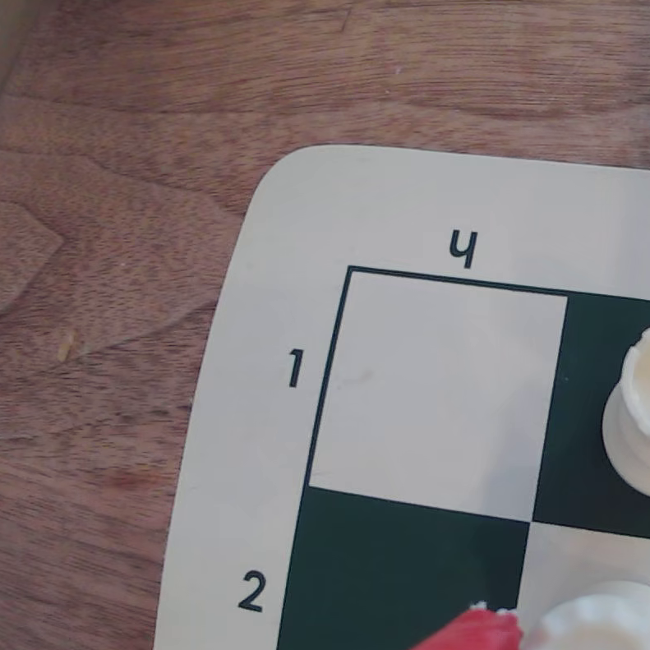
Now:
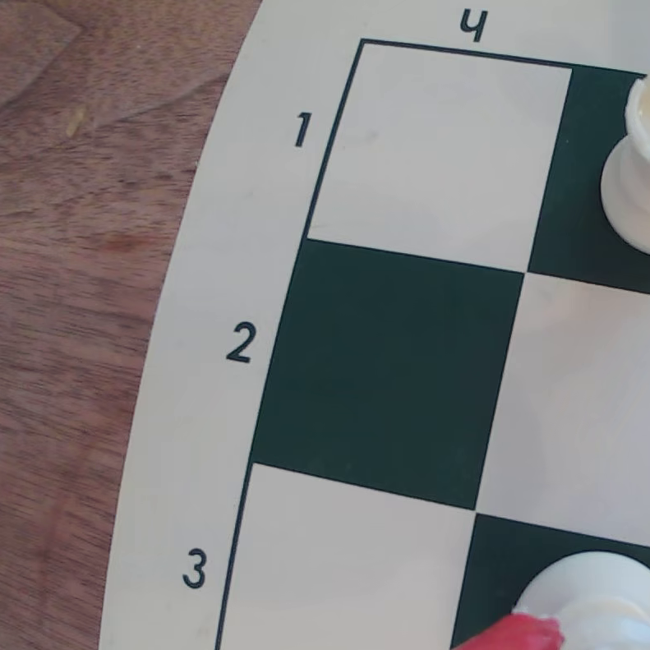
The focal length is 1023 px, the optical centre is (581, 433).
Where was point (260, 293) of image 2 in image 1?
[267, 543]
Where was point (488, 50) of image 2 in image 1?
[480, 277]
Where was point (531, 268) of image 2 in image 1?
[536, 517]
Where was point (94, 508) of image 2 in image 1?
out of view
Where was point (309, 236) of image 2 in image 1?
[311, 483]
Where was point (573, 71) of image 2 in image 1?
[569, 298]
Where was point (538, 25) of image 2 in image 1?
[532, 248]
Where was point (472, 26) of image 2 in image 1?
[462, 250]
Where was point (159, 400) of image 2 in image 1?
[175, 643]
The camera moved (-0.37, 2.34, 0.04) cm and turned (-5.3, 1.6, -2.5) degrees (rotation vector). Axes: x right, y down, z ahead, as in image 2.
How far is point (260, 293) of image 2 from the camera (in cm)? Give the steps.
Match in image 1: (267, 543)
Lens distortion: too large to triangulate
Depth ≈ 15.6 cm
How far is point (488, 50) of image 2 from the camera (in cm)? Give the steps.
Match in image 1: (480, 277)
Lens distortion: too large to triangulate
Depth ≈ 16.0 cm
